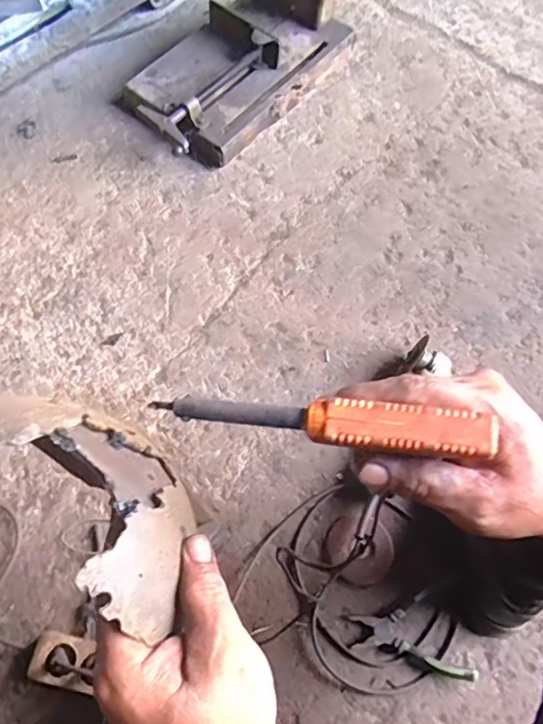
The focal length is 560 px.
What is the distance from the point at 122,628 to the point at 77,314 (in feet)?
2.51

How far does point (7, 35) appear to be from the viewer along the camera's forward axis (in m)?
1.12

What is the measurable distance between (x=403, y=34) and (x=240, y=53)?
16.02 inches

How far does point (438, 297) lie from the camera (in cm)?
98.3

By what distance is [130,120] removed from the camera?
3.670ft

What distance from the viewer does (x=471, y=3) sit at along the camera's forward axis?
1.31m

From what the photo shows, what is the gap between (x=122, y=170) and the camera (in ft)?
3.50

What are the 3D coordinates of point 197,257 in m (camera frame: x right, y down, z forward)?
(-0.132, -0.186, 0.998)

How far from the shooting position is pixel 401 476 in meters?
0.28

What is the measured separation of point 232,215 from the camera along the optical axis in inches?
40.59

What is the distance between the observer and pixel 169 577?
0.921 ft

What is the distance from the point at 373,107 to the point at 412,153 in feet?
0.46

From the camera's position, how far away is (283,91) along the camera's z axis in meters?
1.12

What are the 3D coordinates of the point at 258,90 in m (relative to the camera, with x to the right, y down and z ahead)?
(-0.026, -0.542, 1.113)

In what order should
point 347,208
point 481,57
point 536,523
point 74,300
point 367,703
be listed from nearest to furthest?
point 536,523, point 367,703, point 74,300, point 347,208, point 481,57

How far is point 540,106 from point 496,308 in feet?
1.73

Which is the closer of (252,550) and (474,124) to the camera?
(252,550)

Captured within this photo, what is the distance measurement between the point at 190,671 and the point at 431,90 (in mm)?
1234

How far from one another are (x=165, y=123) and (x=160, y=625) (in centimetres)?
91.6

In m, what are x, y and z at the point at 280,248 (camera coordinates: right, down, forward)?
(0.017, -0.205, 1.011)

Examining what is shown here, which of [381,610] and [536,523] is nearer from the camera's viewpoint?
[536,523]

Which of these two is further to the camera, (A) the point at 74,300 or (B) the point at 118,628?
(A) the point at 74,300

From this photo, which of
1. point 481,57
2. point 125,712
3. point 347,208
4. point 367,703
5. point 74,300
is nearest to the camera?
point 125,712
